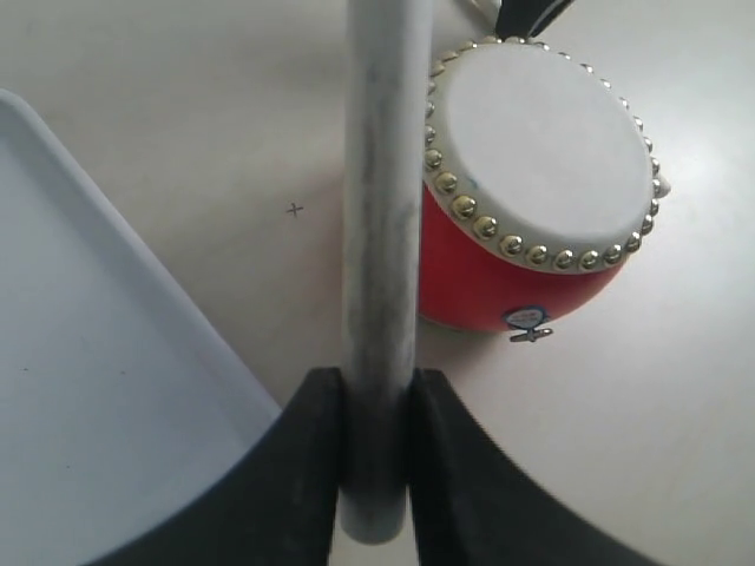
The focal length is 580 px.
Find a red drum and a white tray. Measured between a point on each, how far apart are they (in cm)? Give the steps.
Red drum: pixel (531, 155), depth ≈ 24.8 cm
White tray: pixel (96, 390), depth ≈ 25.6 cm
Difference in the image plane ≈ 21.4 cm
Depth difference = 25.6 - 24.8 = 0.8 cm
Distance = √(difference in the image plane² + depth difference²) = √(21.4² + 0.8²) = 21.4 cm
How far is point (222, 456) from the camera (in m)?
0.259
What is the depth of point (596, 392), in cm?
33.1
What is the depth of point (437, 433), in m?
0.089
